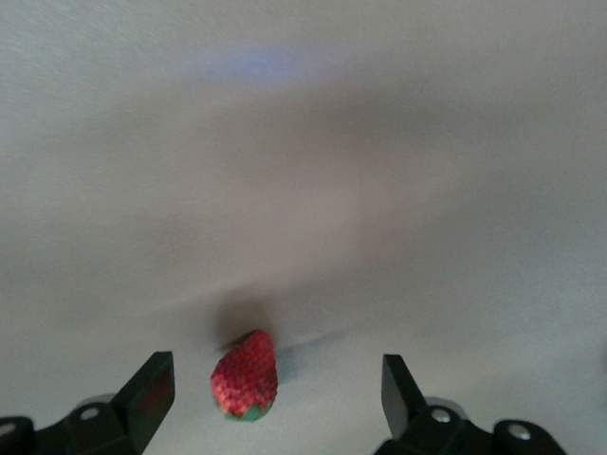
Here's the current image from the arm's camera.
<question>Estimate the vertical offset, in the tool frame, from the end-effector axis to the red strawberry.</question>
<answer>0.008 meters down in the wrist view.</answer>
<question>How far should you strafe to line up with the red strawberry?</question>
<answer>From here, 0.018 meters left.</answer>
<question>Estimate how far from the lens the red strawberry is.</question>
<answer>Maybe 0.166 meters.</answer>
